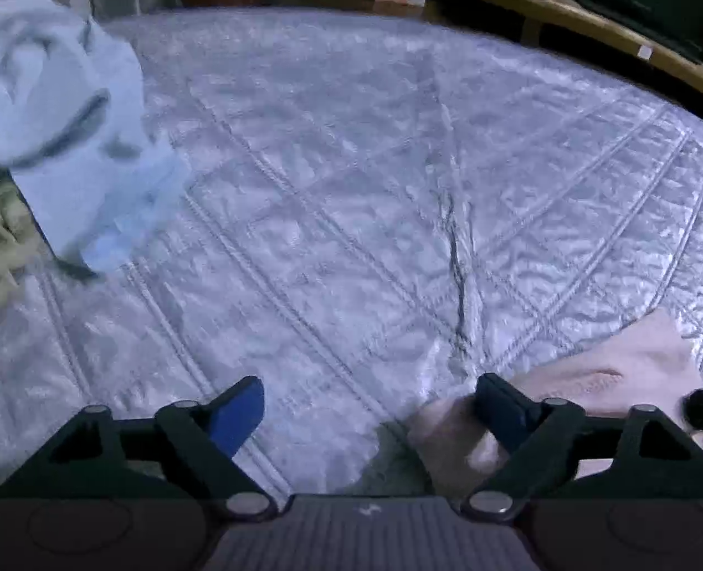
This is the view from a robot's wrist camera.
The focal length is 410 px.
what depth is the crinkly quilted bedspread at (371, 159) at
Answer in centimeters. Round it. 26 centimeters
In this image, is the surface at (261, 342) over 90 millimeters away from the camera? Yes
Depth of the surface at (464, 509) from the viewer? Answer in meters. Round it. 0.06 meters
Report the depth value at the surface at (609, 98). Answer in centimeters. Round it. 39 centimeters
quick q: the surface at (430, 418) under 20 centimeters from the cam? Yes
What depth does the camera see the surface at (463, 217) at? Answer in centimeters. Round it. 24 centimeters
